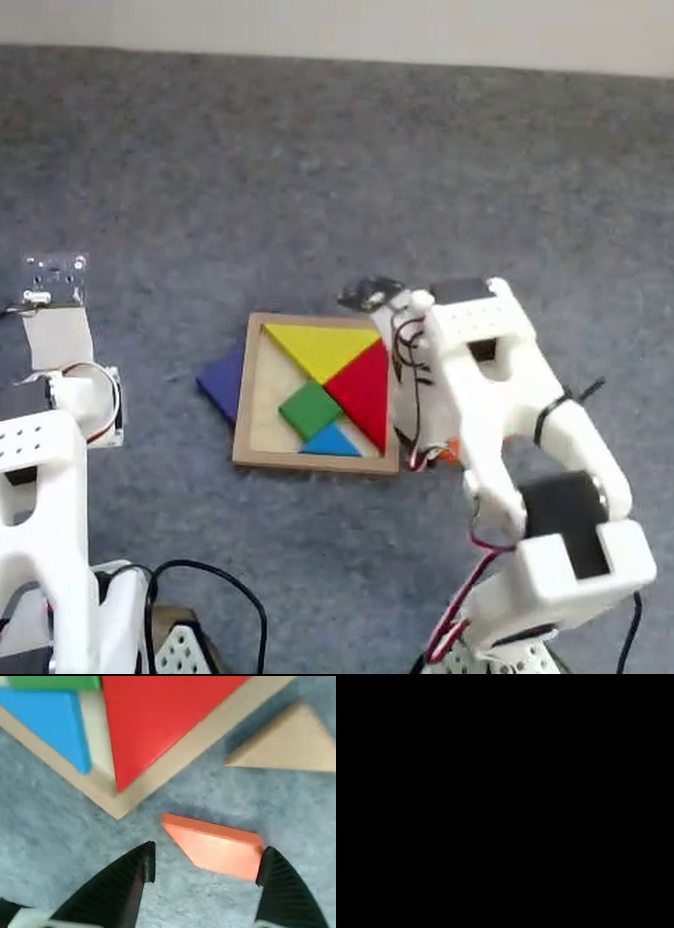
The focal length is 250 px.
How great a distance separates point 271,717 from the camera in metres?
0.093

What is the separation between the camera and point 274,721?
9.0 cm

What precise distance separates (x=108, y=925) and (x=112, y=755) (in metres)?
0.063

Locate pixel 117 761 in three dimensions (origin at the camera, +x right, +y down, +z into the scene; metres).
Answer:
(-0.021, -0.017, 0.104)

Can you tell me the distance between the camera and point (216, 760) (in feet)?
0.346

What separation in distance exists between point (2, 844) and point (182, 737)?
0.140 m

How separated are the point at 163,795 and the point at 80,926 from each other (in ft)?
0.217

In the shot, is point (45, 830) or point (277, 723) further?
point (45, 830)

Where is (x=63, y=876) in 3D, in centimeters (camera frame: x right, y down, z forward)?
(-7.1, 5.0, 17.2)

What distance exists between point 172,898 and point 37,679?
14.0cm

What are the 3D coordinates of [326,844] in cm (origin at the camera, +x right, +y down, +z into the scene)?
(7.6, 2.1, 12.0)

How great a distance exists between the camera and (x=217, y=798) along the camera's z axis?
0.381 ft

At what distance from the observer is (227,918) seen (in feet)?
0.555

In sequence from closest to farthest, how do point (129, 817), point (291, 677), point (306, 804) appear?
point (291, 677) → point (306, 804) → point (129, 817)

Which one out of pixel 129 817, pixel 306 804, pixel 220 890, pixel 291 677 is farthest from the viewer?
pixel 220 890

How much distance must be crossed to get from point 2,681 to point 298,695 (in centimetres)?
10.9

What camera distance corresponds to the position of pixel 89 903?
3.28 inches

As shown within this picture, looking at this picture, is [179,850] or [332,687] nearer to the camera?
[332,687]

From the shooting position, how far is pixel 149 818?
0.130m

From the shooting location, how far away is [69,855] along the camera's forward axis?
0.517 ft

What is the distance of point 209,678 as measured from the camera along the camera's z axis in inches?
3.21

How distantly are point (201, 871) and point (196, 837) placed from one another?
0.122 ft

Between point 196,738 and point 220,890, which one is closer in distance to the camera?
point 196,738
